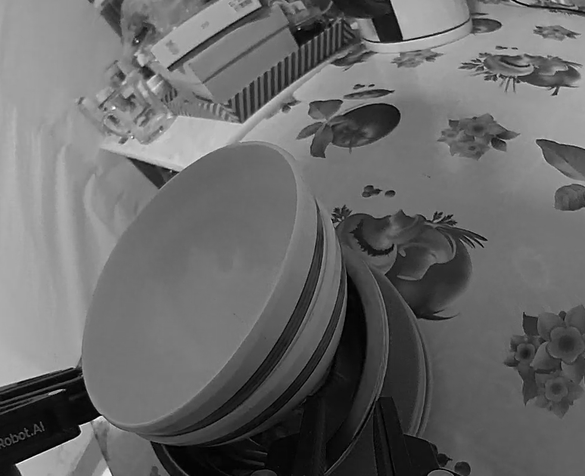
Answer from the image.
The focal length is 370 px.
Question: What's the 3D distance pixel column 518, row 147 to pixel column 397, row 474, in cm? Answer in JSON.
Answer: {"value_cm": 23.6}

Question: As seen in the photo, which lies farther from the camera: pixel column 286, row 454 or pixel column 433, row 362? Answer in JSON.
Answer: {"value": "pixel column 433, row 362"}

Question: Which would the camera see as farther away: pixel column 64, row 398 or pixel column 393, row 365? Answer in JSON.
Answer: {"value": "pixel column 393, row 365"}

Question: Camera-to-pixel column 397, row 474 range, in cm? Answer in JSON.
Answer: {"value_cm": 6.7}

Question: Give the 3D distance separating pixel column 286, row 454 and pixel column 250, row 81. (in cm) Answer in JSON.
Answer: {"value_cm": 47.6}

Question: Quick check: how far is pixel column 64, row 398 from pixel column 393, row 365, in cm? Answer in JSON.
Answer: {"value_cm": 13.4}

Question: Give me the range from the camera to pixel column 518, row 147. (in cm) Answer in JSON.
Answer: {"value_cm": 21.8}

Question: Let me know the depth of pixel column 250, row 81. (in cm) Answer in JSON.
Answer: {"value_cm": 46.9}

